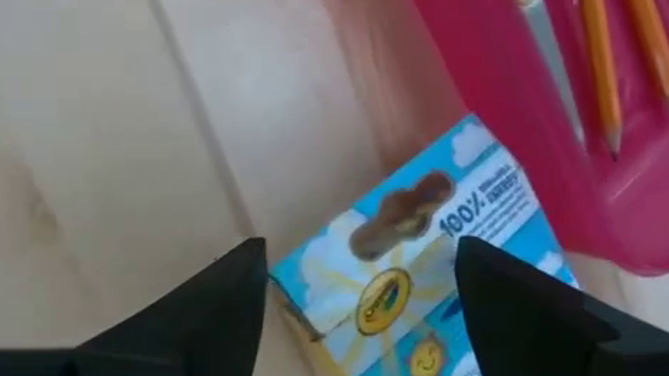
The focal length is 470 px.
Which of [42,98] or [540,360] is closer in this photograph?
[540,360]

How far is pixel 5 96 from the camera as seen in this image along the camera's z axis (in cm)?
10.3

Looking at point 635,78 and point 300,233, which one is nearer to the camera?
point 300,233

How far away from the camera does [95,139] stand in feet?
0.37

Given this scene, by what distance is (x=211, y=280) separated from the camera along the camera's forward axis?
0.263 feet

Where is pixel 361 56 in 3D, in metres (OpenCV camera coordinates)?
(0.008, -0.040, 0.141)

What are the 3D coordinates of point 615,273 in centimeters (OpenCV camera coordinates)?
(11.3, 3.4, 19.3)

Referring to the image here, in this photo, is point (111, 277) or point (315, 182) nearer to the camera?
point (111, 277)

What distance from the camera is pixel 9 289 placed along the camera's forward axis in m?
0.10

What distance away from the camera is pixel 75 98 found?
4.29 inches

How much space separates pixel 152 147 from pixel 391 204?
0.06 meters

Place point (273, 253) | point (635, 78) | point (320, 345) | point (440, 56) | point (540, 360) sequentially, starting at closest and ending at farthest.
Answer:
point (540, 360)
point (320, 345)
point (273, 253)
point (440, 56)
point (635, 78)

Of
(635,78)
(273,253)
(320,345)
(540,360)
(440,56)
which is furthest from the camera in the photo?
(635,78)

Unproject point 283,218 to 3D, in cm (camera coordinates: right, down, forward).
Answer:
(-1.5, 0.9, 13.3)

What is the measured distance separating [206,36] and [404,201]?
2.68 inches

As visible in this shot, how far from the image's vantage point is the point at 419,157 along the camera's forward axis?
116 mm

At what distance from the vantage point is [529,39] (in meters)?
0.12

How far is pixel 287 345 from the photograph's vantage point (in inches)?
5.36

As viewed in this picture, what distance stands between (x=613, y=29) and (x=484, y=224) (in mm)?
112

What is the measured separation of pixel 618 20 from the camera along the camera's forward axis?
0.18 m

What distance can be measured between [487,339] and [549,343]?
0.81 inches

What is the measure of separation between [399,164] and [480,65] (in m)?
0.04
